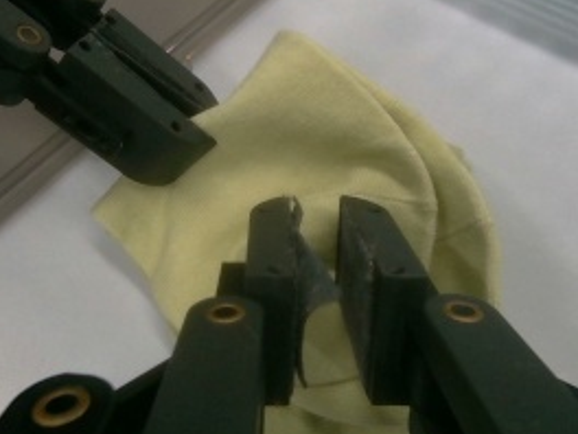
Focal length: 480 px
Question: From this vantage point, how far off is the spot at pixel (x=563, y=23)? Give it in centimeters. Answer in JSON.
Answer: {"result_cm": 16.9}

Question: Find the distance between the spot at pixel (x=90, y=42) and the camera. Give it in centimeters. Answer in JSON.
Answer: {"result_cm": 10.9}

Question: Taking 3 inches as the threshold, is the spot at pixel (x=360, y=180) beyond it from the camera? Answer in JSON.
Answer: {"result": true}

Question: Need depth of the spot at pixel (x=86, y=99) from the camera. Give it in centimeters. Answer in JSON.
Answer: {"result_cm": 11.0}

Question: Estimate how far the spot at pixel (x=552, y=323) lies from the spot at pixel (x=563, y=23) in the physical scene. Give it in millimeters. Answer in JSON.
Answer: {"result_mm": 109}

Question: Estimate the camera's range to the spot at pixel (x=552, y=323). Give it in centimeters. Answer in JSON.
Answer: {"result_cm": 12.8}

